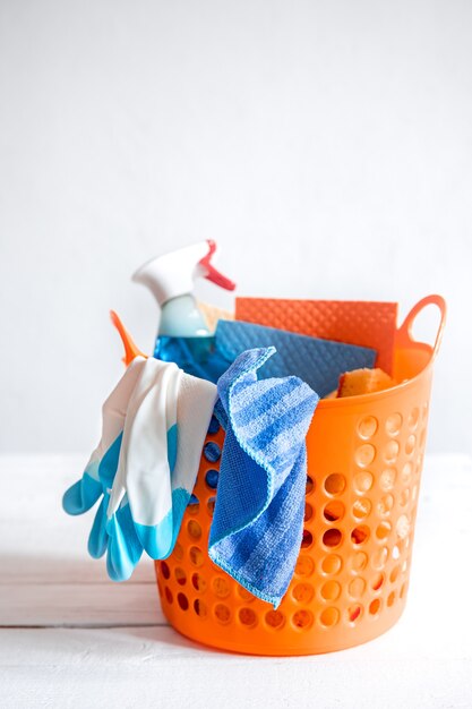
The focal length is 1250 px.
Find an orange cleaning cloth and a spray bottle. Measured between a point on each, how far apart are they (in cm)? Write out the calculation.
Orange cleaning cloth: at (328, 321), depth ≈ 135.3 cm
Spray bottle: at (183, 307), depth ≈ 131.1 cm
Difference in the image plane ≈ 15.6 cm
Depth difference = 135.3 − 131.1 = 4.2 cm
Straight-line distance = √(difference in the image plane² + depth difference²) = √(15.6² + 4.2²) = 16.2 cm
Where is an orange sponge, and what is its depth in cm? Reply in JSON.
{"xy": [363, 382], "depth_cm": 121.0}
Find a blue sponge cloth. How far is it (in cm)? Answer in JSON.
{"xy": [293, 353], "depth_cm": 131.6}
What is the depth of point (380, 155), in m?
1.637
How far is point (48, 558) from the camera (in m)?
1.327
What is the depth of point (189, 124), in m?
1.614
